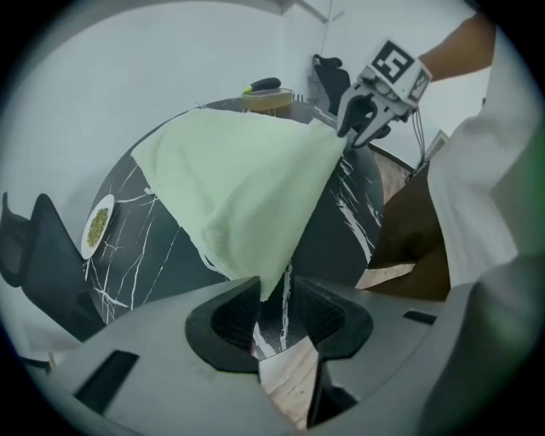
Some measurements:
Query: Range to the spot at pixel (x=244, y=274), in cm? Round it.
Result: Depth: 10cm.
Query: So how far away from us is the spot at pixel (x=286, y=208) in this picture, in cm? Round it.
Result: Around 13cm.
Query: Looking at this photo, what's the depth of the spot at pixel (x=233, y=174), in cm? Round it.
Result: 17cm.
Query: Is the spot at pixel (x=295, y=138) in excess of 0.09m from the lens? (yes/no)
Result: yes
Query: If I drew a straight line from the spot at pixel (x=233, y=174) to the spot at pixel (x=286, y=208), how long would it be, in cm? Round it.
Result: About 10cm.
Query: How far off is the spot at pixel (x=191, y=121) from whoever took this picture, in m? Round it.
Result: It's roughly 0.31m from the lens.
